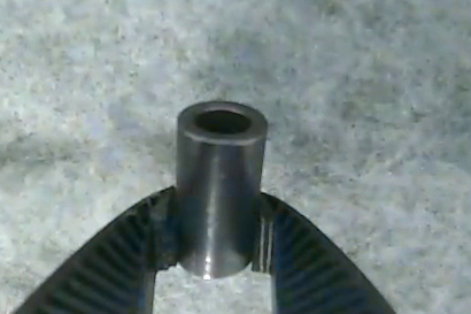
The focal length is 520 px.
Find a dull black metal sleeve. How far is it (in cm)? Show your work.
Position in the image: (222, 181)
Endpoints: (212, 279), (223, 101)
Size in the image = sqrt((223 - 212)^2 + (279 - 101)^2) = 178 px
True size: about 4.0 cm
Depth = focal length * true size / size in the image = 520 * 4.0 / 178 = 11.7 cm
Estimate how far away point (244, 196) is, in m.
0.110
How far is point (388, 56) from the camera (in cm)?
13.1
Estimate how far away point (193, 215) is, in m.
0.112
